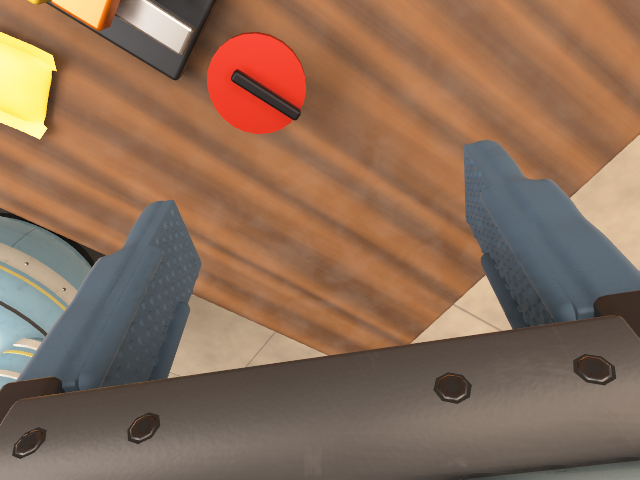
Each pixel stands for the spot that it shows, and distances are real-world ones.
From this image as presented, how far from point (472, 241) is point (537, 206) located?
45.3 centimetres

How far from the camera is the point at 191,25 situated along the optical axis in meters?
0.344

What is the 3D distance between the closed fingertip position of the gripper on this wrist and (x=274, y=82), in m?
0.245

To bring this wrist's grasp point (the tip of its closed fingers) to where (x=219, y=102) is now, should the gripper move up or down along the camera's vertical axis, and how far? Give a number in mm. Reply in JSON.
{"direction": "up", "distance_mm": 103}

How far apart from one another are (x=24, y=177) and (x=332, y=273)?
1.175 ft

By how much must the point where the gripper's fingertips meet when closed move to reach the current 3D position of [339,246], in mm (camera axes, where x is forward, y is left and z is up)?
(386, -23, -18)

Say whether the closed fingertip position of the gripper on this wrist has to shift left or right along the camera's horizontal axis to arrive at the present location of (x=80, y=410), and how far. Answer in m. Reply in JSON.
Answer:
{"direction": "left", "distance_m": 0.037}

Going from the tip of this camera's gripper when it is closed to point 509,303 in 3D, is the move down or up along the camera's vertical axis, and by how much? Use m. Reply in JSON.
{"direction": "down", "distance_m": 0.027}

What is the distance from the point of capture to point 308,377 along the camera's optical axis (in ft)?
0.215

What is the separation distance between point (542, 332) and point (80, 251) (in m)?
1.249

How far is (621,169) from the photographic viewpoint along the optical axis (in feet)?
4.409

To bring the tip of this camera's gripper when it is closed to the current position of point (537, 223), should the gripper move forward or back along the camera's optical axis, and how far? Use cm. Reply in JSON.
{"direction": "back", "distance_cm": 5.4}

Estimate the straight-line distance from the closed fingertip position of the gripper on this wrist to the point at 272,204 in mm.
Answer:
359

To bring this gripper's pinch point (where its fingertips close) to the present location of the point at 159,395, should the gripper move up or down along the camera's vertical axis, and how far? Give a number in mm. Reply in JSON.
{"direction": "down", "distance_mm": 34}

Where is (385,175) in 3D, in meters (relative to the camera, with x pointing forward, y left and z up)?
(0.488, -0.071, 0.070)

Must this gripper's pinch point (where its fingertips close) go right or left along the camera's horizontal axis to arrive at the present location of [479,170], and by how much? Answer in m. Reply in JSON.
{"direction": "right", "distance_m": 0.044}

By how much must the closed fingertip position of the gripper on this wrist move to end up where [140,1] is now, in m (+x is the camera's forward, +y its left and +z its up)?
(0.176, 0.131, 0.163)

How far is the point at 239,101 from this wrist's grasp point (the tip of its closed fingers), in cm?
25.3

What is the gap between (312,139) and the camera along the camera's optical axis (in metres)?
0.464

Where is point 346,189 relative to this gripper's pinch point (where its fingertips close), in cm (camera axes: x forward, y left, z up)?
(34.4, -2.8, 4.5)
